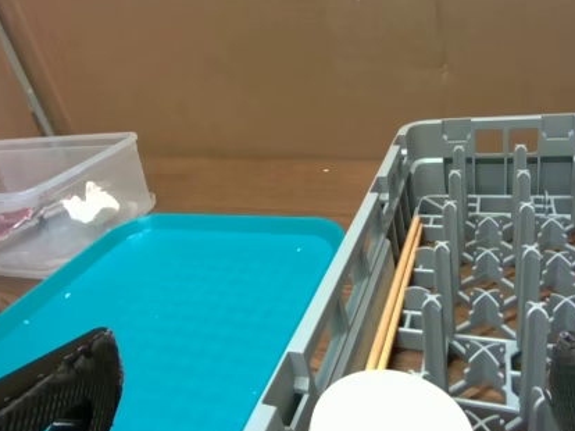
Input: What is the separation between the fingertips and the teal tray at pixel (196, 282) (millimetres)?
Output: 381 mm.
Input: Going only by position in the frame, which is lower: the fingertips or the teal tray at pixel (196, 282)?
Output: The fingertips.
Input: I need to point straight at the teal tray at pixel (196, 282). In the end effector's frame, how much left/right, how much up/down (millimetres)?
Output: Left: 138 mm, then down: 199 mm.
